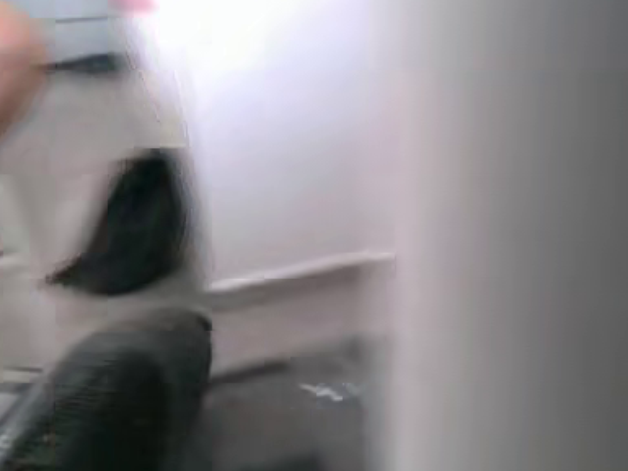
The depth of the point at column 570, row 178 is 2.3 inches.
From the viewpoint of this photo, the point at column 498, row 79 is 2.5 inches away.
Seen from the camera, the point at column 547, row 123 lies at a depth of 2.4 inches.
